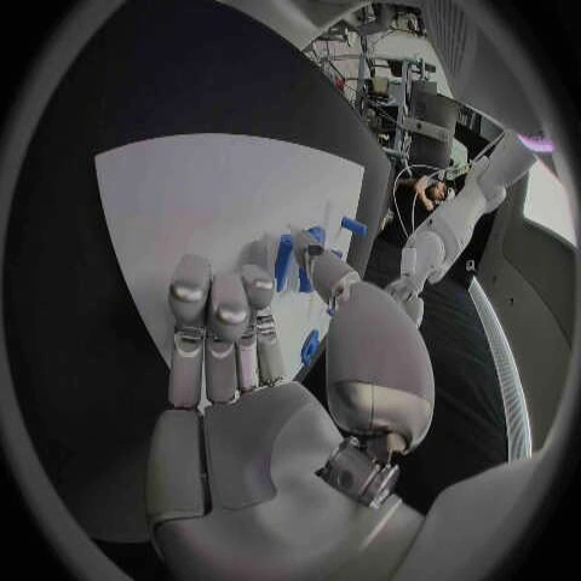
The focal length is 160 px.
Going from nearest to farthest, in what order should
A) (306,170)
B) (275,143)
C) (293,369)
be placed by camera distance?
(275,143)
(306,170)
(293,369)

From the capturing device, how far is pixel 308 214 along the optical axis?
7.22 inches

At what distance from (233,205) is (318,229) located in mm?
96

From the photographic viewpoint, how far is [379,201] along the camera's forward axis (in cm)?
52.4

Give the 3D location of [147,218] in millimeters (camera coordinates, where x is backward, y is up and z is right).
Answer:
(-67, 31, -76)

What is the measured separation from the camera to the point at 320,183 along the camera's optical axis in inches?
7.10

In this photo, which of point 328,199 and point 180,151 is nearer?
point 180,151

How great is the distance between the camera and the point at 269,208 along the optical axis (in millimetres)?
136

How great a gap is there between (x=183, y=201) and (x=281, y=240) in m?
0.099

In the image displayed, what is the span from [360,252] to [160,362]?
0.557 metres

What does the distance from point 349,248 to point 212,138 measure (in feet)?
1.186

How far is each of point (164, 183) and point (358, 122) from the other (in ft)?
0.993

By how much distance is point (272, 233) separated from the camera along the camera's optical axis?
151 mm

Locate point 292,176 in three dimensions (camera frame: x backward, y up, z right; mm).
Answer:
(-142, 87, 6)

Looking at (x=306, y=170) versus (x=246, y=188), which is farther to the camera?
(x=306, y=170)

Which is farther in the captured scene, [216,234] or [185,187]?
[216,234]

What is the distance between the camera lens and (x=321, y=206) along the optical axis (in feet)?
0.654

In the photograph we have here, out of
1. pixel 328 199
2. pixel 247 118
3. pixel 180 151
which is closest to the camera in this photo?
pixel 180 151

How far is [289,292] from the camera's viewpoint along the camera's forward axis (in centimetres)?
21.5

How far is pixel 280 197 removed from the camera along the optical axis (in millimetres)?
141

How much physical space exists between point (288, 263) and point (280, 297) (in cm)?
4.4

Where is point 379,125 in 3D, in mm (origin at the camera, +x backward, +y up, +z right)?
(-1048, 1200, 853)

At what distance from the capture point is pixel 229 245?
0.118m
